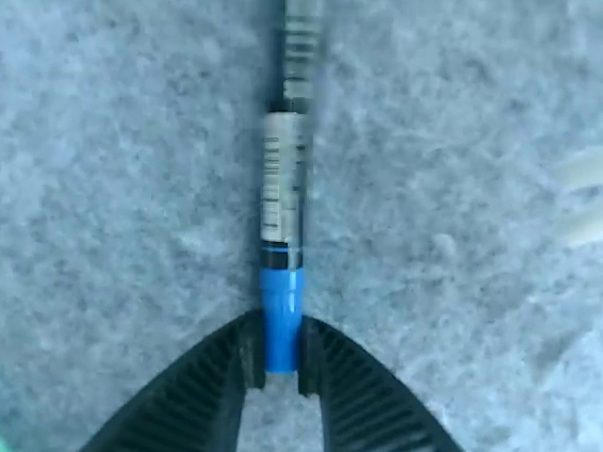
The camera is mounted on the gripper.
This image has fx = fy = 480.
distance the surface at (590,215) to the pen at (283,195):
78 mm
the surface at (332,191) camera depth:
119 mm
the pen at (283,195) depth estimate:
115 mm
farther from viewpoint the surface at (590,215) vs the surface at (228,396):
The surface at (590,215)
